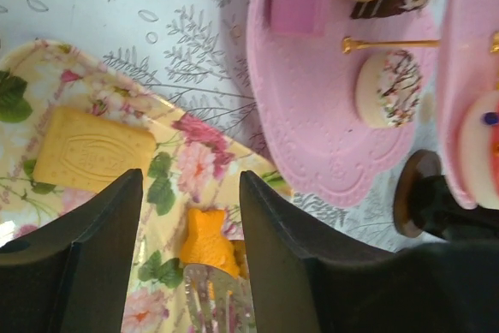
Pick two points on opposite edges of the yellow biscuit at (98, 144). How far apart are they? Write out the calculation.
Real size ≈ 3.4 cm
Opposite edges: (85, 189), (106, 119)
Size in the image = √((106 − 85)² + (189 − 119)²) = 73 px
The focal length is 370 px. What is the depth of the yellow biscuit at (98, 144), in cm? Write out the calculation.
Depth = focal length × real size / size in the image = 370 × 3.4 / 73 = 17.2 cm
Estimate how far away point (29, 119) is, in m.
0.162
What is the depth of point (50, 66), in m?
0.163
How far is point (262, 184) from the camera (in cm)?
12.3
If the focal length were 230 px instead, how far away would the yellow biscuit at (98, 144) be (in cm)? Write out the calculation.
Depth = focal length × real size / size in the image = 230 × 3.4 / 73 = 10.7 cm
